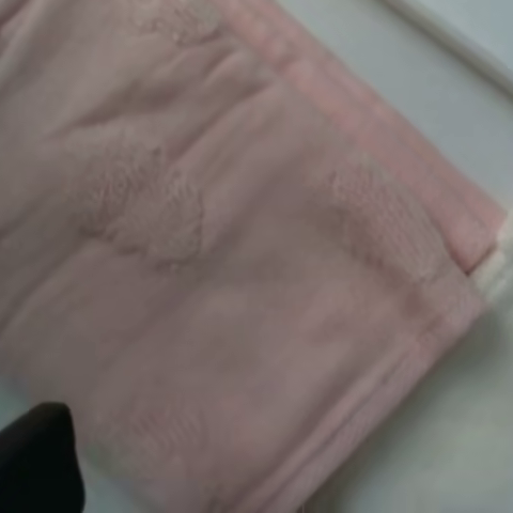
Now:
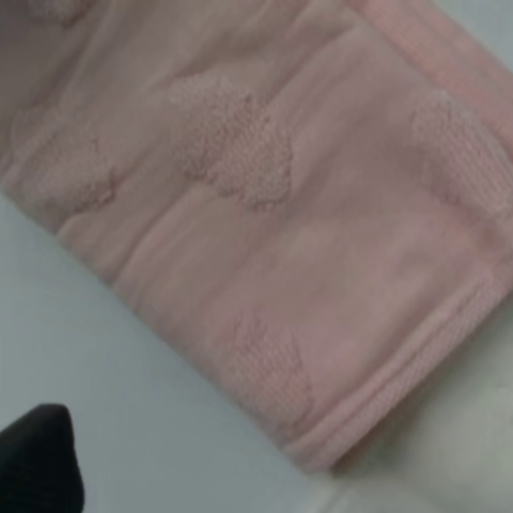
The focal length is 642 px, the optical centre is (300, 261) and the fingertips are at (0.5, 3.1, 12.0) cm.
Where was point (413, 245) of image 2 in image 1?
[332, 311]
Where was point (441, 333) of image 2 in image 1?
[365, 407]
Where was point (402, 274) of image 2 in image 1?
[321, 343]
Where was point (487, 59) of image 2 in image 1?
[405, 128]
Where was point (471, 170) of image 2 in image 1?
[394, 232]
